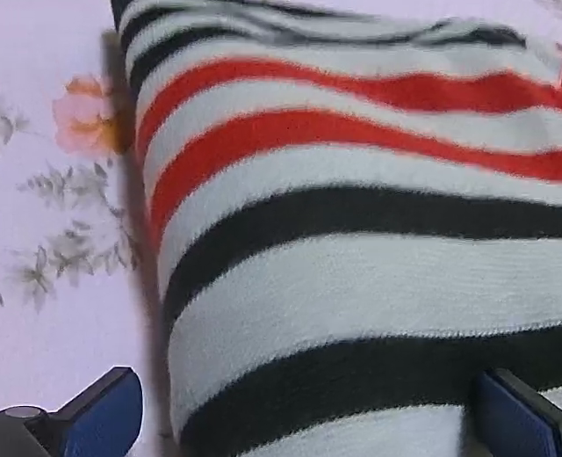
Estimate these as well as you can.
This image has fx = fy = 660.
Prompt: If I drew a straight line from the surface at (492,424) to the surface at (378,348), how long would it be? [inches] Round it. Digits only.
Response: 1

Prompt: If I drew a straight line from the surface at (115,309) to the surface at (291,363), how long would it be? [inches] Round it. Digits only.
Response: 4

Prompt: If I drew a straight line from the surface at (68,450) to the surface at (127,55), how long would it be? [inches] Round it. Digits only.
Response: 7

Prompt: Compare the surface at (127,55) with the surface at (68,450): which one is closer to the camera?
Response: surface at (68,450)

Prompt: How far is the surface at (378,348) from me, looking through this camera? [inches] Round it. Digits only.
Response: 5

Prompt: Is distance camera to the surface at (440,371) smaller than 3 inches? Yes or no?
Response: No

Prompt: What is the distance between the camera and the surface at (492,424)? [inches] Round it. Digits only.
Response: 5

